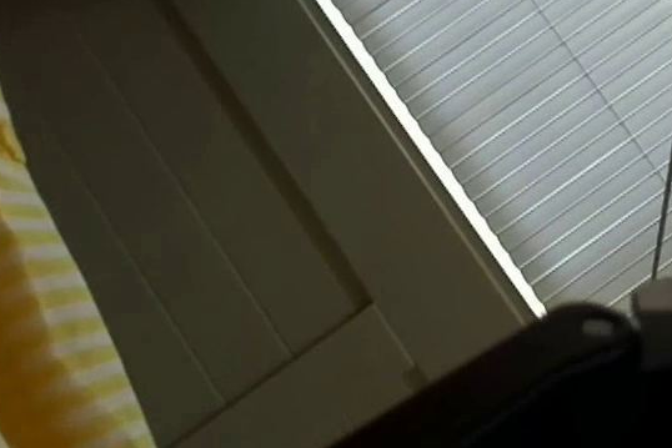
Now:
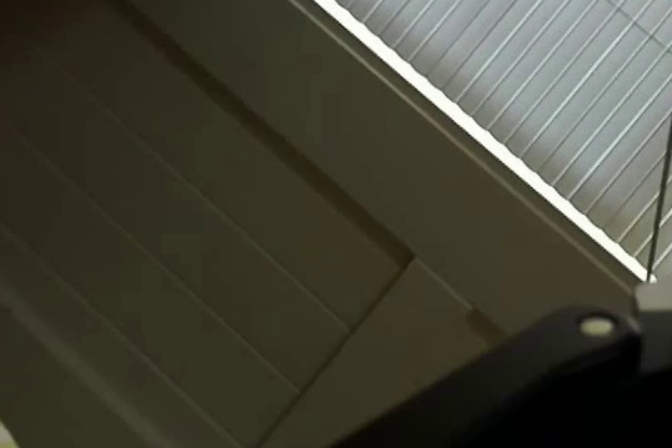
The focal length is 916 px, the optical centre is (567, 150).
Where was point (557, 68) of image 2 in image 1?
[552, 161]
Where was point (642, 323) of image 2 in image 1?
on the gripper
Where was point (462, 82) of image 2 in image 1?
[461, 152]
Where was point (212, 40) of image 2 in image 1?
[237, 51]
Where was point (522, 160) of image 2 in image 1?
[497, 237]
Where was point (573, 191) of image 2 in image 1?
[538, 279]
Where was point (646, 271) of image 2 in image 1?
hidden
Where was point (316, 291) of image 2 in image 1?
[269, 312]
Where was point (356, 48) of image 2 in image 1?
[371, 94]
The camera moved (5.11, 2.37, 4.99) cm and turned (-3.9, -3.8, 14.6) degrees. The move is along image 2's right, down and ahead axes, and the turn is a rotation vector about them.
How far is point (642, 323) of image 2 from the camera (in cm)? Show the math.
Match in image 1: it moves with the camera, so can't triangulate
Estimated depth ≈ 13.2 cm
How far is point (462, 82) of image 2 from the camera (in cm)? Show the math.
Match in image 1: (461, 152)
Lens distortion: small
Corrected for the turn = (461, 152) rotated by (3.9, 3.8, -14.6) degrees = (517, 109)
Parallax in x = 517 - 462 = 55 px
Pixels from centre = 517 - 567 = -50 px
Depth = (focal length * move right - pixels from centre * move ahead) / parallax = (916 * 5.11 - (-50) * 4.99) / 55 = (4680.76 - (-249.5)) / 55 = 4930.26 / 55 = 89.6 cm
